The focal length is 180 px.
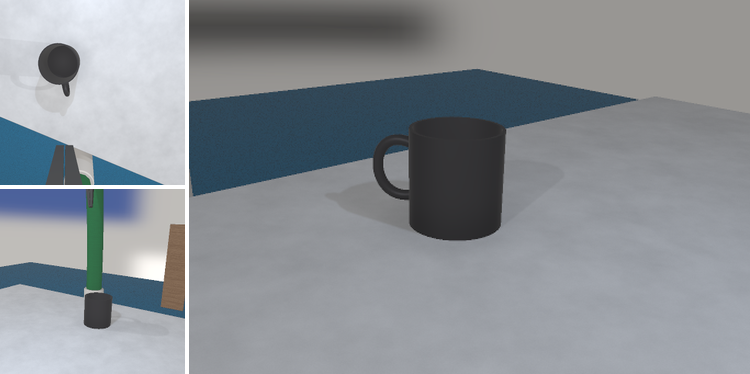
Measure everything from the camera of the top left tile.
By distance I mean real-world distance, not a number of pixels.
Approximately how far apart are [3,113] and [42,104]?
11.4 cm

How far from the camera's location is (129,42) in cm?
46.3

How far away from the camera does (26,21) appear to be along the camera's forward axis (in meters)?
0.44

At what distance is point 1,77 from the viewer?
0.47 meters

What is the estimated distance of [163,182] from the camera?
55.7 cm

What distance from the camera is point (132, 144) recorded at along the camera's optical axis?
52.5cm

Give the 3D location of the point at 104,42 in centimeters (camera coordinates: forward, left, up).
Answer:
(46.0, -2.8, 12.3)

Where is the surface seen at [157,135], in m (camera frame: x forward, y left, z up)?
(0.521, -0.179, -0.119)

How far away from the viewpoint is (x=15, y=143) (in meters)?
1.39

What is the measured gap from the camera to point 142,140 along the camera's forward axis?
0.52 m

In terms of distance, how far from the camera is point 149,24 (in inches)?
17.94

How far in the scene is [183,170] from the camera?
1.803ft

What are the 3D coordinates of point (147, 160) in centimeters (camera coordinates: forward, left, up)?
(53.8, -15.8, -19.6)
